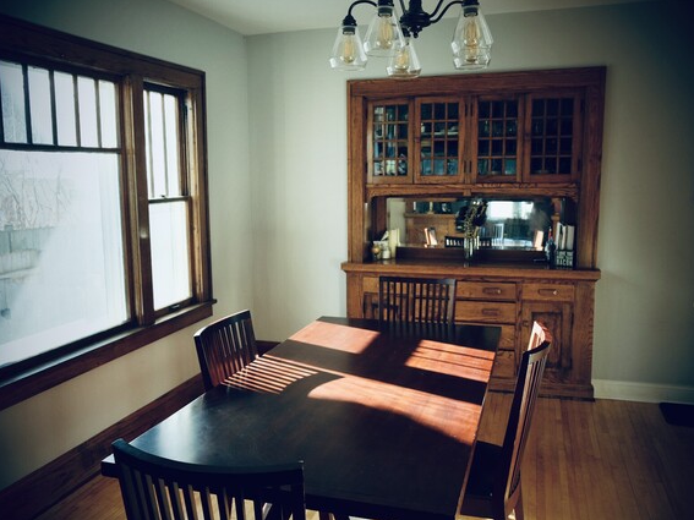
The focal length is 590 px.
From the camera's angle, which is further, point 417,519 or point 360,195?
point 360,195

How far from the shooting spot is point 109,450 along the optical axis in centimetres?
328

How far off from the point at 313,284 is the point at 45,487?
2.50 meters

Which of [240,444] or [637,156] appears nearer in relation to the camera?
[240,444]

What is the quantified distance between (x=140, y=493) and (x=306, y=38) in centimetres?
398

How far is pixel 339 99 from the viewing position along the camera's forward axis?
15.2 feet

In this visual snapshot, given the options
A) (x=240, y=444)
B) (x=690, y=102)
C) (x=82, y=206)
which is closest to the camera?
(x=240, y=444)

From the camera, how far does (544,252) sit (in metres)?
4.60

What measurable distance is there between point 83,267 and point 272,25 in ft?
7.72

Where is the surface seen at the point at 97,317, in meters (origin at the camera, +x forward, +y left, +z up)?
(3.35, 1.41, -0.32)

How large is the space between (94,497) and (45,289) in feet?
3.51

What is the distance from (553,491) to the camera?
118 inches

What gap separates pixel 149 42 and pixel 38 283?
63.2 inches

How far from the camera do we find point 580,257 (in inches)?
166

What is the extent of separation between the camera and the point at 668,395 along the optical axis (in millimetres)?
4144

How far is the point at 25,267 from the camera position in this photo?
2865 mm

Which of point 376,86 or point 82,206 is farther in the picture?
point 376,86

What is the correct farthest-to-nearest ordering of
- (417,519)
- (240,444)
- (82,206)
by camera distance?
(82,206) → (240,444) → (417,519)

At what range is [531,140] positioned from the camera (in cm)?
424

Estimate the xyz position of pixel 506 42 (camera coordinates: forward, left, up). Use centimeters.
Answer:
(420, -113, 155)

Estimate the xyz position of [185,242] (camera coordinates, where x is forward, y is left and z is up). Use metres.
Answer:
(4.20, 1.14, 0.12)

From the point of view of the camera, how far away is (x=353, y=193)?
4.64 m

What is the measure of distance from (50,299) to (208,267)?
142cm
